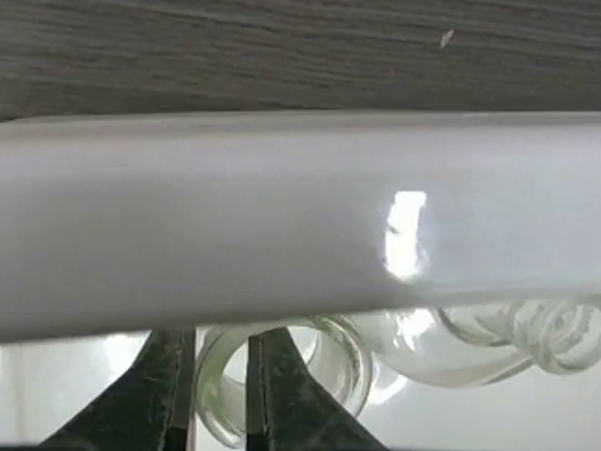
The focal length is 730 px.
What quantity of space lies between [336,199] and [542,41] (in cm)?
20.3

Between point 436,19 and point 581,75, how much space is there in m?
0.058

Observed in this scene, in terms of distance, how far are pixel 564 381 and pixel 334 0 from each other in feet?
0.579

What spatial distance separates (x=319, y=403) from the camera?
0.096 meters

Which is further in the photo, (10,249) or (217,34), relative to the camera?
(217,34)

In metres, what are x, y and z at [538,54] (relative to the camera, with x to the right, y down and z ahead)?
(0.079, -0.057, 0.253)

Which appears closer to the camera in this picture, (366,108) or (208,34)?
(208,34)

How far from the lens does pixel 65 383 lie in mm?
235

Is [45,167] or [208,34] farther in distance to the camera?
[208,34]

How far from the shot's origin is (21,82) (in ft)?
0.674

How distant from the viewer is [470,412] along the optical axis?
11.34 inches

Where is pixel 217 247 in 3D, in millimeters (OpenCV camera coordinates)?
(-8, 2, 70)

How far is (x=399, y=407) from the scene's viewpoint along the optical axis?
0.277 meters

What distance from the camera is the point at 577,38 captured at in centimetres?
25.5

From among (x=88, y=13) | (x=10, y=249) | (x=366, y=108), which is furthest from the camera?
(x=366, y=108)

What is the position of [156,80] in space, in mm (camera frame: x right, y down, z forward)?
(-43, -43, 217)

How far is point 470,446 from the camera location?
0.962ft

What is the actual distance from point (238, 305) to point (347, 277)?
0.012 meters

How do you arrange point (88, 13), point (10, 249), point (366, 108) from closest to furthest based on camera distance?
point (10, 249)
point (88, 13)
point (366, 108)

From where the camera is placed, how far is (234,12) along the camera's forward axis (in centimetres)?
21.8

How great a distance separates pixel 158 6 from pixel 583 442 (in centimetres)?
24.2

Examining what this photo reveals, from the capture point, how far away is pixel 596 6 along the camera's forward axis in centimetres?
25.4
